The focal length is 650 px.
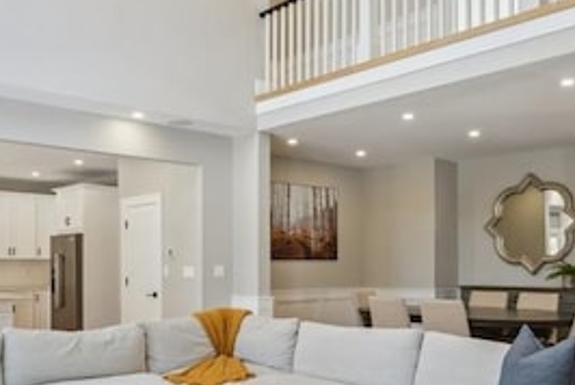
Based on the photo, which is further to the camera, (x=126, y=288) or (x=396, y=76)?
(x=126, y=288)

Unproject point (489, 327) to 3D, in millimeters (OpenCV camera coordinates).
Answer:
(1853, 1256, 5901)

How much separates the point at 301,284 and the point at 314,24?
3.48 meters

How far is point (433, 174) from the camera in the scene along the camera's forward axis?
8.51m

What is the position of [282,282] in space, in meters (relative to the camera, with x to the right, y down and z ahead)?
(-0.07, 1.17, 8.23)

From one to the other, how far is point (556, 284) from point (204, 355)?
4.73 metres

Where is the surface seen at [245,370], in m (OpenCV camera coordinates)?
(-0.30, 1.26, 4.45)

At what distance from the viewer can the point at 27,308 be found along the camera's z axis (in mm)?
9174

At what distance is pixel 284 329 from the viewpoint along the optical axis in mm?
4655

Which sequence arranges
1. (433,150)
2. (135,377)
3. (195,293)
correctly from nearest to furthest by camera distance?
(135,377)
(195,293)
(433,150)

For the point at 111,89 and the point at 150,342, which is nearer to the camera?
the point at 150,342

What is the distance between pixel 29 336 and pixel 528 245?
598 cm

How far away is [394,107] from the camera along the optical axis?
19.1ft

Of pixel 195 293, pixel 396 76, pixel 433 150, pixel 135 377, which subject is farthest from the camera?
pixel 433 150

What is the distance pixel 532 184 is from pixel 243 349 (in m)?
4.75

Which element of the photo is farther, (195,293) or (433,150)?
(433,150)

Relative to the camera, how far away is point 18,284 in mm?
9345

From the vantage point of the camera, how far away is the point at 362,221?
935 centimetres

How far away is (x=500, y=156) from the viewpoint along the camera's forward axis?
838 cm

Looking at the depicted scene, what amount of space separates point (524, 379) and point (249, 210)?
13.0ft

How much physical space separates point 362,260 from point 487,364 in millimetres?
5748

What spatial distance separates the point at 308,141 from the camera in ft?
24.3

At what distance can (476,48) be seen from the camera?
16.1 ft
